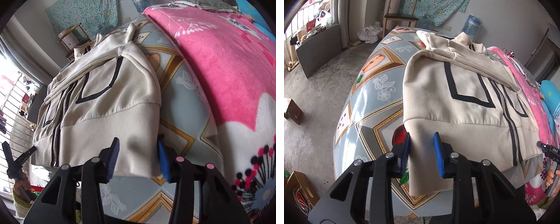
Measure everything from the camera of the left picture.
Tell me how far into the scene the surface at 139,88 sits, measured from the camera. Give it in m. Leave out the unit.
0.152
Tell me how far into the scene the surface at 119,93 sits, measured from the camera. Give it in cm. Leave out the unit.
17.1
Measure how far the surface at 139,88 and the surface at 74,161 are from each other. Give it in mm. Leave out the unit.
167
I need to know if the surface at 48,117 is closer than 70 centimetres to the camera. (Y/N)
Y.
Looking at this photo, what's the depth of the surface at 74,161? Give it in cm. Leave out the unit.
15.2
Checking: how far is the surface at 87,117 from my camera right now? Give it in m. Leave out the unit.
0.180
